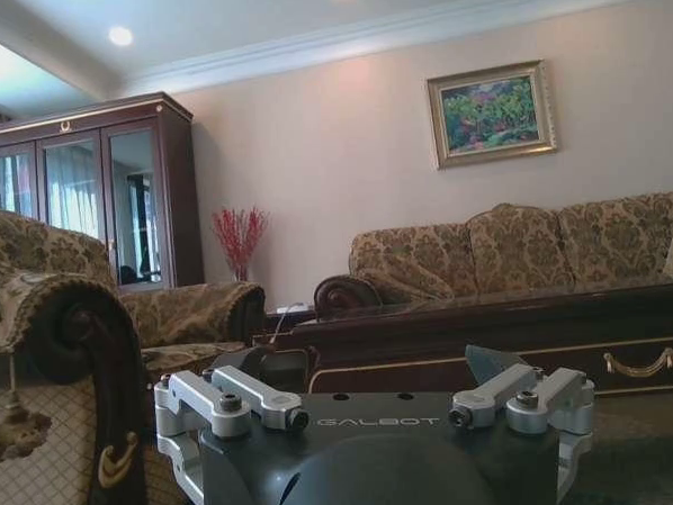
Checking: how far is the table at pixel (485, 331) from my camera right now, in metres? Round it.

It's roughly 0.88 metres from the lens.

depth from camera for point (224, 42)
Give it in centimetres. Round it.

Roughly 318 centimetres from the viewpoint.

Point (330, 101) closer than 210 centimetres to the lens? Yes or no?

no

